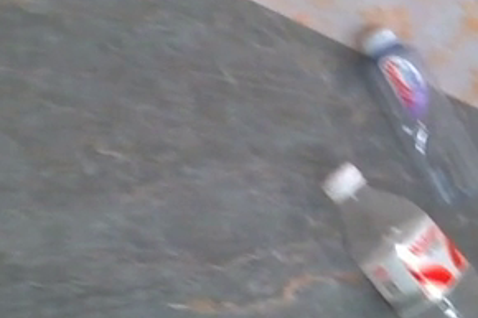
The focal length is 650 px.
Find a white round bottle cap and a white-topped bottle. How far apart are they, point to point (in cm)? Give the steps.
White round bottle cap: at (346, 180), depth: about 51.3 cm
White-topped bottle: at (455, 315), depth: about 48.7 cm
Offset across the image: about 12.8 cm
Depth offset = 51.3 - 48.7 = 2.6 cm
Straight-line distance = sqrt(offset across the image^2 + depth offset^2) = sqrt(12.8^2 + 2.6^2) = 13.1 cm
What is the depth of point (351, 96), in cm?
62.6
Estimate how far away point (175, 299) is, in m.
0.450
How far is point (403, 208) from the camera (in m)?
0.512
